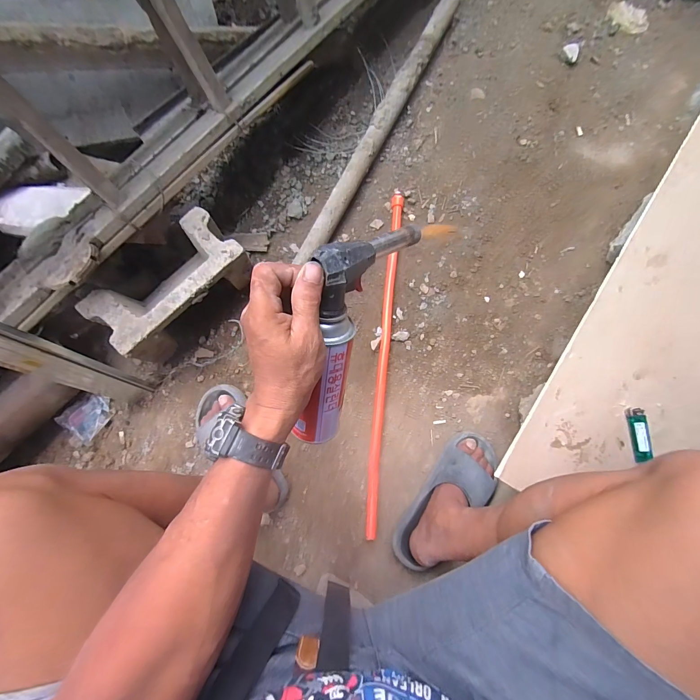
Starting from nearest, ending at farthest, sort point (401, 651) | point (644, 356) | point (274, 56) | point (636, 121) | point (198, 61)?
point (401, 651) → point (644, 356) → point (198, 61) → point (274, 56) → point (636, 121)

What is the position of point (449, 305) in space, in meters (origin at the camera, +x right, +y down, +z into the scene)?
(0.231, -0.104, 0.792)

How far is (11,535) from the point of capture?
0.786 feet

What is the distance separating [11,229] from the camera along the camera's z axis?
0.709 metres

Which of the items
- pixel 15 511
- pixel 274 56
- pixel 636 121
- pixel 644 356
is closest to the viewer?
pixel 15 511

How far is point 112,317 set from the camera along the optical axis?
0.628 m

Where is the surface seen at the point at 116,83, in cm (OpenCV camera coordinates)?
(-51.1, -58.2, 74.6)

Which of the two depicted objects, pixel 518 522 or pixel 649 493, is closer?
pixel 649 493

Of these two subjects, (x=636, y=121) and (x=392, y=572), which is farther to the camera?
(x=636, y=121)

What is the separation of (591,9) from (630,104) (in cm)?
30.3

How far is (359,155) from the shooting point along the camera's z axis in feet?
2.649

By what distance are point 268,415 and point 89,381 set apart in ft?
2.333

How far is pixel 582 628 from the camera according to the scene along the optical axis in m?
0.264

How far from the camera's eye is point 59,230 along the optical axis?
632mm

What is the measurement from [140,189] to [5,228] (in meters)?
0.334

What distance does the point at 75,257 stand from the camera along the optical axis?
22.91 inches

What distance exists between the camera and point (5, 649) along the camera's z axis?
0.236 meters

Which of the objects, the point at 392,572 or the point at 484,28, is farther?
the point at 484,28

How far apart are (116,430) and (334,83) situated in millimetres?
999

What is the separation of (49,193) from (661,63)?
1489mm

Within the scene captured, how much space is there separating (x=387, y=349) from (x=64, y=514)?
1.941ft

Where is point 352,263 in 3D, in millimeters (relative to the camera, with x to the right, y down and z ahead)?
(2, -78, 307)

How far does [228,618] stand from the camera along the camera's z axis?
0.273 m
